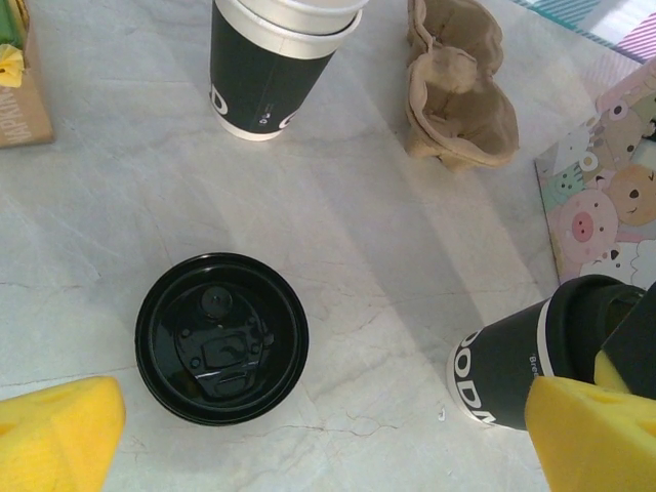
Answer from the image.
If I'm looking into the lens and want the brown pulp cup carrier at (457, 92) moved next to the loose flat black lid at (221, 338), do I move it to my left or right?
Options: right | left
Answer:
right
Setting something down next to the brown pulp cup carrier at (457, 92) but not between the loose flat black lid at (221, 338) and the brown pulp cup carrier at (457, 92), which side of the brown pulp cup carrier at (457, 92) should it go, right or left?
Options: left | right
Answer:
right
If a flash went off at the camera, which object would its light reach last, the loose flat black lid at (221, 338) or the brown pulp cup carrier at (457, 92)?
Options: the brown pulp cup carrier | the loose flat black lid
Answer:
the brown pulp cup carrier
